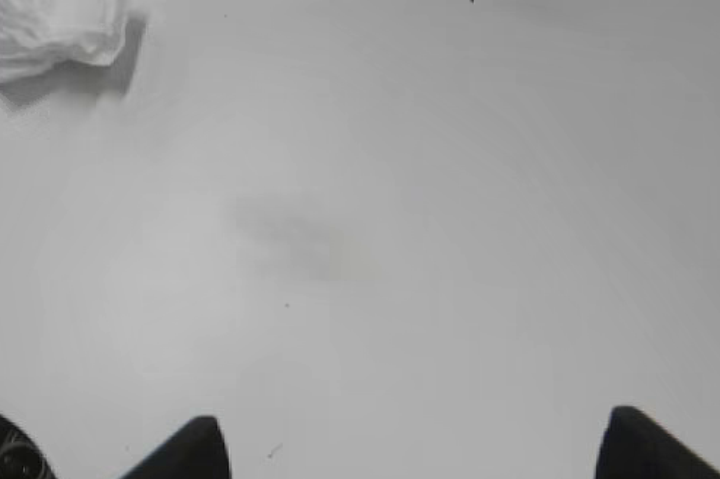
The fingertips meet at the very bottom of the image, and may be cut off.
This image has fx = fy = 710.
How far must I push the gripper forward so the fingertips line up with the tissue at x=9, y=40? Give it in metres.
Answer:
0.199 metres.
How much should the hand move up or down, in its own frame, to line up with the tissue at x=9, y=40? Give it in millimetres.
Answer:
Go 58 millimetres up.
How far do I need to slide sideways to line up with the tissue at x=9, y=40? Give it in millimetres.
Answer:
Should be 152 millimetres left.
